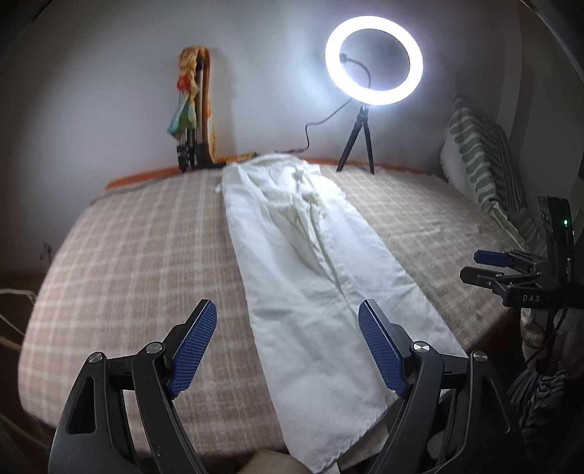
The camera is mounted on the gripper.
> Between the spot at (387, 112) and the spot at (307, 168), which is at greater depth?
spot at (387, 112)
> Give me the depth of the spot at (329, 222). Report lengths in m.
0.385
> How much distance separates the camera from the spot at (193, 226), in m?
0.351
